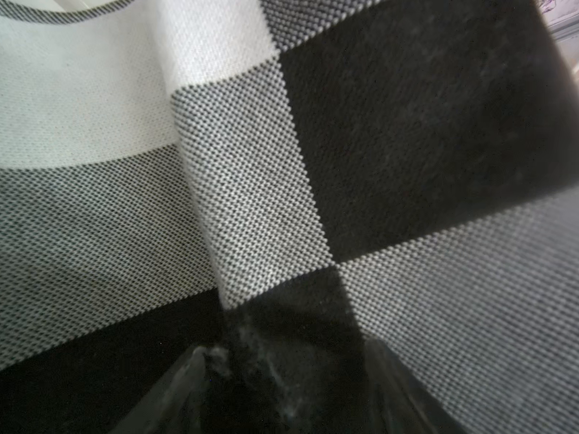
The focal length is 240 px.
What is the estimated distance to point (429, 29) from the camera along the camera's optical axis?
0.079 meters

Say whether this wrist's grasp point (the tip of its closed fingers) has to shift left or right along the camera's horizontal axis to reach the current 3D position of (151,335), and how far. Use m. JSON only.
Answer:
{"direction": "left", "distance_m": 0.054}

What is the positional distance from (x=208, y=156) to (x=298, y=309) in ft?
0.205

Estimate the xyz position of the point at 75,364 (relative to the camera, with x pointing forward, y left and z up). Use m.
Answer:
(0.089, 0.078, -0.050)

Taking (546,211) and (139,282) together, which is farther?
(139,282)

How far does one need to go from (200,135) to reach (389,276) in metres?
0.084

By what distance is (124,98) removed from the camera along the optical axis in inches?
4.38

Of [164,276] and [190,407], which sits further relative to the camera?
[164,276]

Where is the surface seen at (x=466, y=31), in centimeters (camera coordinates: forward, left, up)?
(7.9, -5.7, 5.6)

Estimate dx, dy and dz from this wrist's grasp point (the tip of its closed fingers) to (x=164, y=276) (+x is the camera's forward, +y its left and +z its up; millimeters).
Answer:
(5, 52, 26)

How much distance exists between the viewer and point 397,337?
0.088m

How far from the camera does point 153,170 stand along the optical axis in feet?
0.353

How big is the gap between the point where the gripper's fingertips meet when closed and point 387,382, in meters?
0.036

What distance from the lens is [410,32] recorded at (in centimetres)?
8.0

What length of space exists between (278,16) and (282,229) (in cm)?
7.0

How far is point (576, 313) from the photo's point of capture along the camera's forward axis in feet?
0.252

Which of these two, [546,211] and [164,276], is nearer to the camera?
[546,211]

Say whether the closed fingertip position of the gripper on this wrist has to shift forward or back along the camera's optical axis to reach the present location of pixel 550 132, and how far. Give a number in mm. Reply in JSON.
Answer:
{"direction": "back", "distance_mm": 20}

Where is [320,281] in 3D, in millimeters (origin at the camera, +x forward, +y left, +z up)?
(92, -12, -23)

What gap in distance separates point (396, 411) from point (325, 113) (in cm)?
9.1

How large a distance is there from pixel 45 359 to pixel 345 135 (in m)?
0.131

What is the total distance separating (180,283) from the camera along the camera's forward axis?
0.335ft

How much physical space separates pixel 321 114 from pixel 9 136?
12.0 centimetres

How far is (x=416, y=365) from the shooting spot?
8.7 cm

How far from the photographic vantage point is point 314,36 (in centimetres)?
8.4
